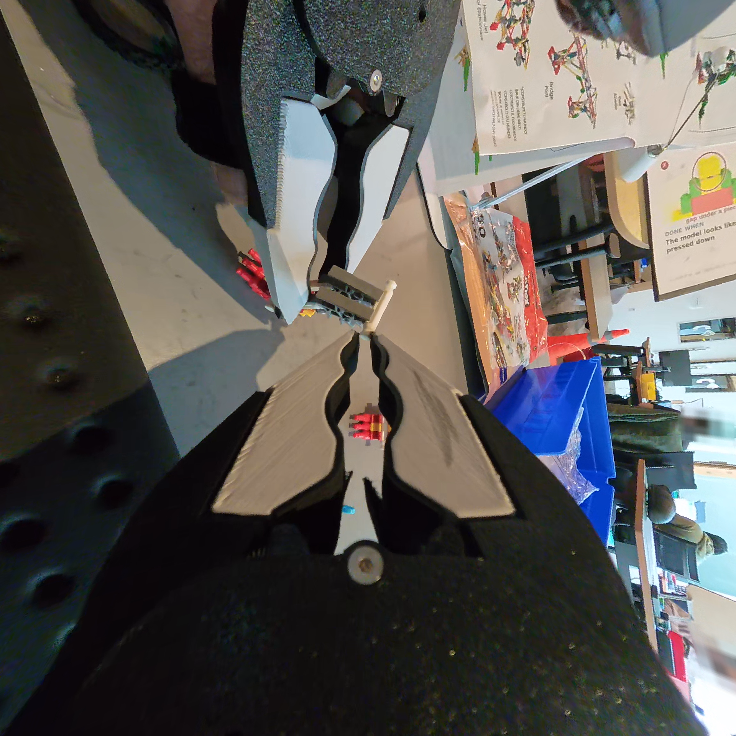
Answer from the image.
Report the depth value at the blue bin at (549, 410).
35.7 cm

Who is nearer to the camera, the point at (351, 436) or the grey bars at (343, 302)?
The grey bars at (343, 302)

Estimate the distance from the camera to the white rod at (378, 306).
15.4 cm

How distant is the point at (11, 680) from the point at (32, 278)?
12.7 cm

Which one is closer to the lens, the point at (322, 94) or the point at (74, 144), in this image?
The point at (322, 94)

Pick the farther one: the point at (11, 680) or the point at (467, 243).
The point at (467, 243)

Compute the norm of the vector from the grey bars at (343, 302) to the white rod at (378, 306).
1.8 cm

